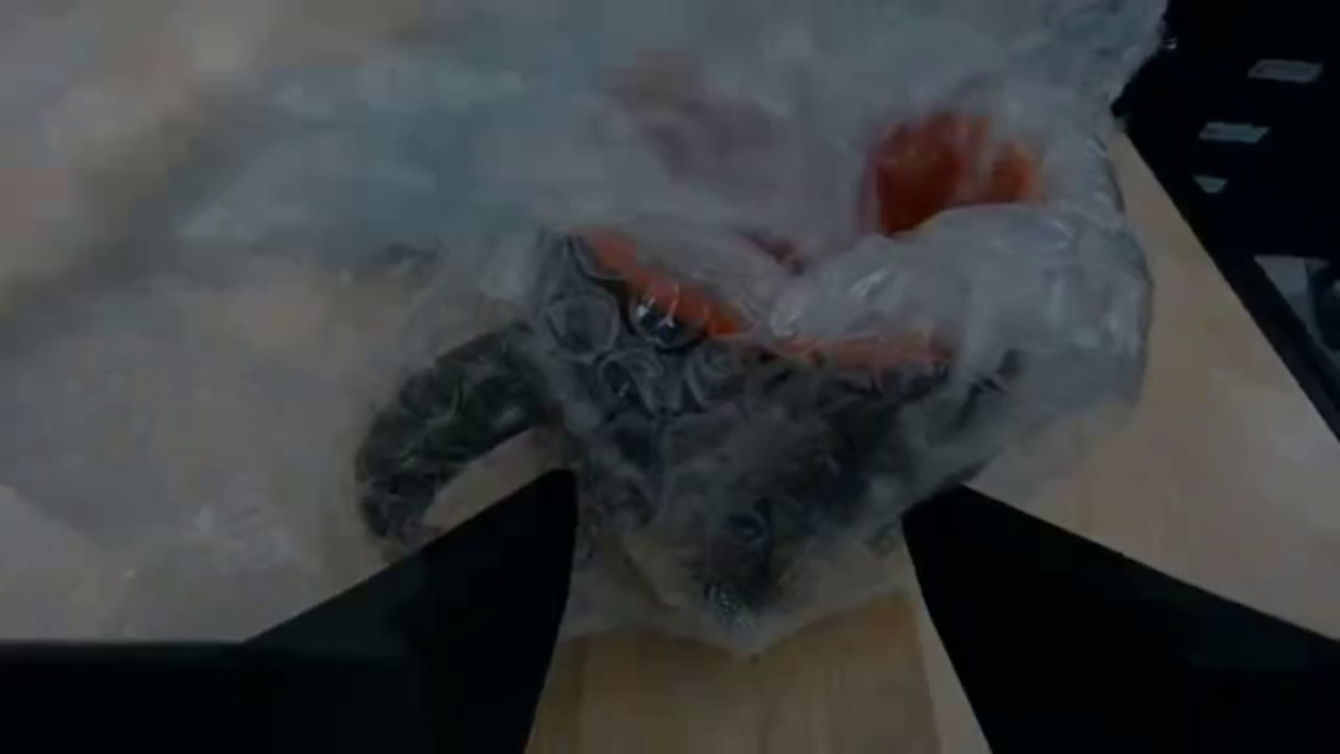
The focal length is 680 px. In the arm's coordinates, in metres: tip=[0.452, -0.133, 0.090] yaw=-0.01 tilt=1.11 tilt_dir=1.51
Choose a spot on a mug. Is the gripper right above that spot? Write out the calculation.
Mug: at (691, 419)
Where the gripper would land: (738, 500)
Error right in the image ≈ -0.010 m
Error up in the image ≈ -0.002 m
Image right, in the arm's axes = (cos(yaw), sin(yaw)) = (cos(-0.01), sin(-0.01)) = (1.000, -0.010)
Image up, in the arm's axes = (-sin(yaw), cos(yaw)) = (0.010, 1.000)
Move = error right · image right + error up · image up = -0.010 · (1.000, -0.010) + (-0.002) · (0.010, 1.000) = (-0.010, -0.002) m
New position = tip + move = (0.452, -0.133) + (-0.010, -0.002) = (0.442, -0.135) m
Distance to move = √((-0.010)² + (-0.002)²) = 0.010 m
Lined up (within 0.02 m)? 0.010 < 0.02, so yes
